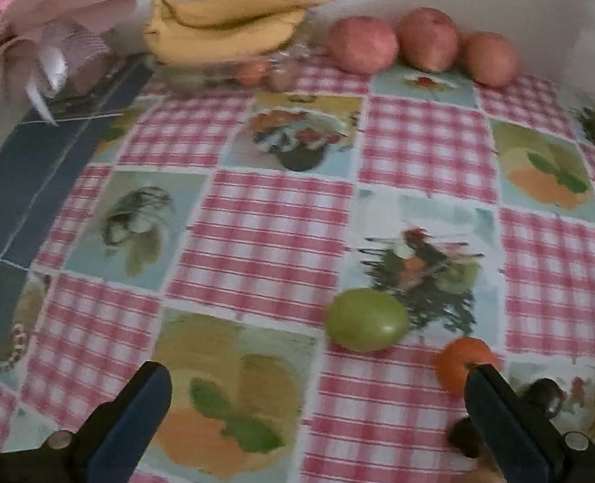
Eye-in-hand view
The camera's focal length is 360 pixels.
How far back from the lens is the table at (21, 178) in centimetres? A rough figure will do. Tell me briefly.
37 centimeters from the camera.

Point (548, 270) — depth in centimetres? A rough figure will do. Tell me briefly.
About 23 centimeters.

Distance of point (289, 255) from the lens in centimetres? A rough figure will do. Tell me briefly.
About 26 centimeters.

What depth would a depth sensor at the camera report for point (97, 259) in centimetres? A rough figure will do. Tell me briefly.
Roughly 28 centimeters from the viewpoint.

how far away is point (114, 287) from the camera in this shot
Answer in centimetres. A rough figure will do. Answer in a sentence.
It's 26 centimeters away.

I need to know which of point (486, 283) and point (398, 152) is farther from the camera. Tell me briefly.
Point (398, 152).

